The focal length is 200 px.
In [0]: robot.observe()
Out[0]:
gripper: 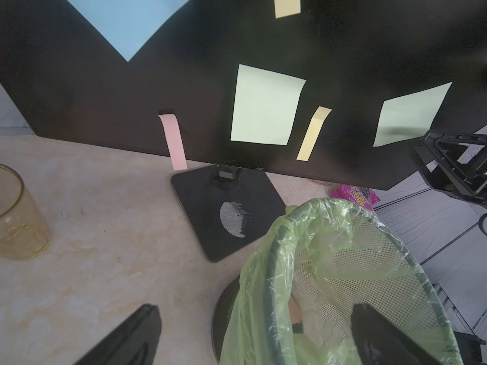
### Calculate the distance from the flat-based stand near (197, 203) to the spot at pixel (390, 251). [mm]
349

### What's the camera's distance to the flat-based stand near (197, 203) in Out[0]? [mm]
447

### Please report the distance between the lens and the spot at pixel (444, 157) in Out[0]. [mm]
246

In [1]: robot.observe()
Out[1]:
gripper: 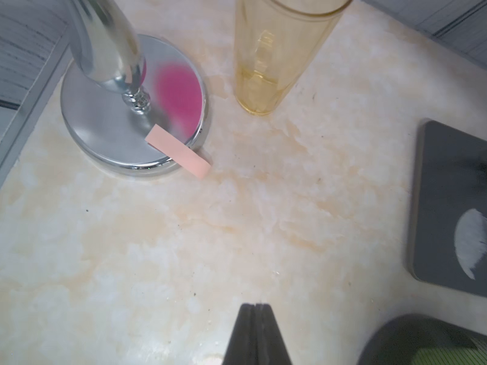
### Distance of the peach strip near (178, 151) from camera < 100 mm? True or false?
false

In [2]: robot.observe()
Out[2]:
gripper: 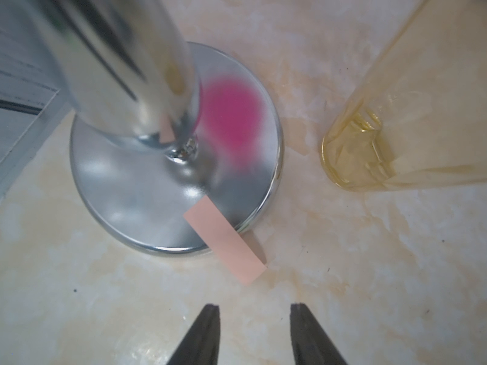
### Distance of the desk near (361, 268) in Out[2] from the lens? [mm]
157

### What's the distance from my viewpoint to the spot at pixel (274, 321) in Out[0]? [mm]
153

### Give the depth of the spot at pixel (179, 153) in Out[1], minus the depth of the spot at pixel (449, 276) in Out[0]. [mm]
-415

